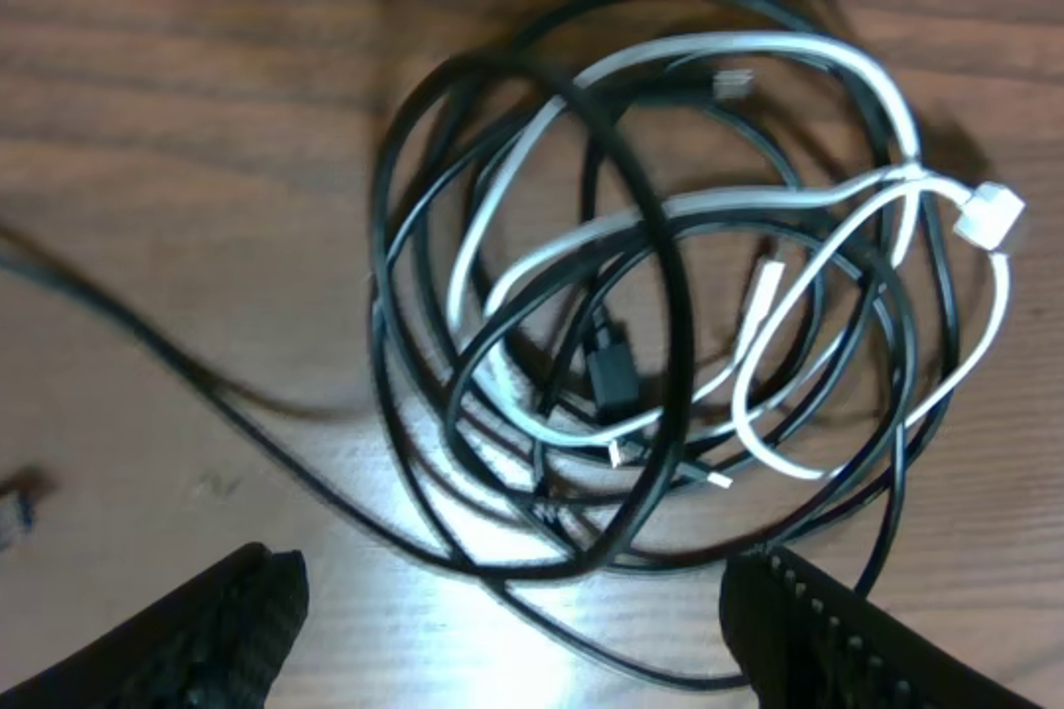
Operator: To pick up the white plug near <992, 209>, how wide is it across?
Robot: 1.4 cm.
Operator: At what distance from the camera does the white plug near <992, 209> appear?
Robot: 16.5 cm.
